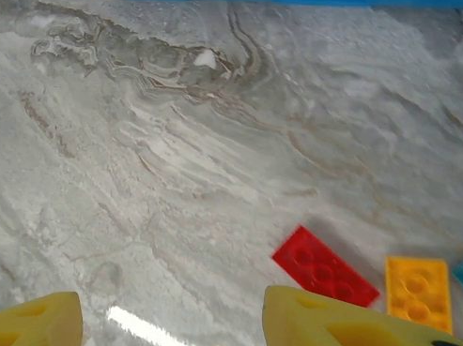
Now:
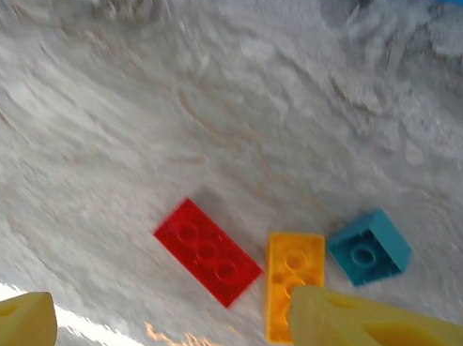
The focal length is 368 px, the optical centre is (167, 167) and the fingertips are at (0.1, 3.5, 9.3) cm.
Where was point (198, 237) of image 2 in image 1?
[314, 262]
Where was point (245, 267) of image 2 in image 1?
[362, 290]
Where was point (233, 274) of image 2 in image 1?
[350, 296]
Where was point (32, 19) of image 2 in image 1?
[165, 88]
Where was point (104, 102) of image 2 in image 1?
[224, 148]
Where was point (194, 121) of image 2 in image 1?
[305, 158]
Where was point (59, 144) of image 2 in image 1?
[189, 184]
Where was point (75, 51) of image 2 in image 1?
[199, 108]
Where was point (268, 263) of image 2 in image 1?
[386, 286]
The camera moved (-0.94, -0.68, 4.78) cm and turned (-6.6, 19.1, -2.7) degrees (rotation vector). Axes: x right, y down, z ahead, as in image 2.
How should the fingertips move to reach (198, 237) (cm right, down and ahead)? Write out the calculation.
In image 1: (314, 262)
Lens distortion: small
With the camera's turn undone = (314, 262) rotated by (6.6, -19.1, 2.7) degrees = (179, 216)
Disparity in y = 216 - 237 = -21 px
Pixels from centre = 216 - 167 = 49 px
Depth = (focal length · move down - pixels from centre · move ahead) / disparity = (368 · (-0.68) - 49 · 4.78) / (-21) = (-250.24 - 234.22) / (-21) = -484.46 / (-21) = 23.1 cm
Right of the camera = (x - centre x) · depth / focal length = (198 - 167) · 23.1 / 368 = 1.9 cm
Down from the camera = (y - centre y) · depth / focal length = (237 - 167) · 23.1 / 368 = 4.4 cm
From the fingertips = (right, down, depth) - fingertips = (1.9, 4.4, 23.1) - (0.1, 3.5, 9.3) = (1.8, 0.9, 13.8) cm
Between the fingers? no
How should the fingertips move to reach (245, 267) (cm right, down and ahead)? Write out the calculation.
In image 1: (362, 290)
Lens distortion: small
With the camera's turn undone = (362, 290) rotated by (6.6, -19.1, 2.7) degrees = (217, 239)
Disparity in x = 217 - 245 = -28 px
Pixels from centre = 217 - 167 = 50 px
Depth = (focal length · move right - pixels from centre · move ahead) / disparity = (368 · (-0.94) - 50 · 4.78) / (-28) = (-345.92 - 239) / (-28) = -584.92 / (-28) = 20.9 cm
Right of the camera = (x - centre x) · depth / focal length = (245 - 167) · 20.9 / 368 = 4.4 cm
Down from the camera = (y - centre y) · depth / focal length = (267 - 167) · 20.9 / 368 = 5.7 cm
From the fingertips = (right, down, depth) - fingertips = (4.4, 5.7, 20.9) - (0.1, 3.5, 9.3) = (4.3, 2.2, 11.6) cm
Between the fingers? no
